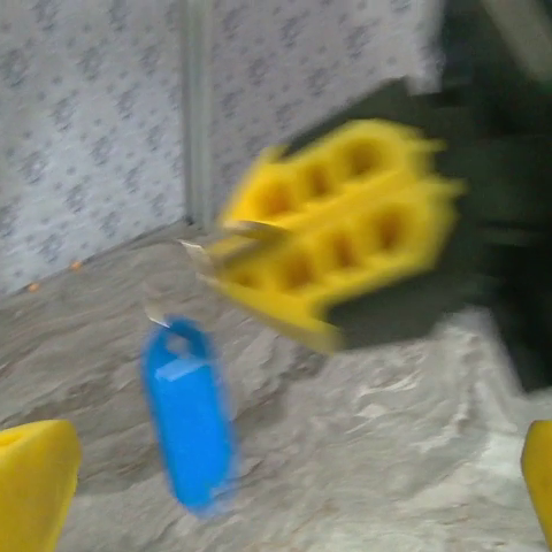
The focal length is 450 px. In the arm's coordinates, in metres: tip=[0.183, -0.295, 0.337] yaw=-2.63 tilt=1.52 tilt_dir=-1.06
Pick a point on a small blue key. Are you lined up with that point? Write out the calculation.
Small blue key: pixel (181, 378)
Going straight down, the gripper lands: below the image
Error right in the image ≈ -0.027 m
Error up in the image ≈ 0.013 m
Image right, in the arm's axes = (cos(yaw), sin(yaw)) = (cos(-2.63), sin(-2.63)) = (-0.872, -0.490)
Image up, in the arm's axes = (-sin(yaw), cos(yaw)) = (0.490, -0.872)
Move = error right × image right + error up × image up = -0.027 × (-0.872, -0.490) + 0.013 × (0.490, -0.872) = (0.030, 0.002) m
Target = tip + move = (0.183, -0.295) + (0.030, 0.002) = (0.213, -0.293) m
Distance to move = √(0.030² + 0.002²) = 0.030 m
Lined up (within 0.02 m)? 0.030 ≥ 0.02, so no
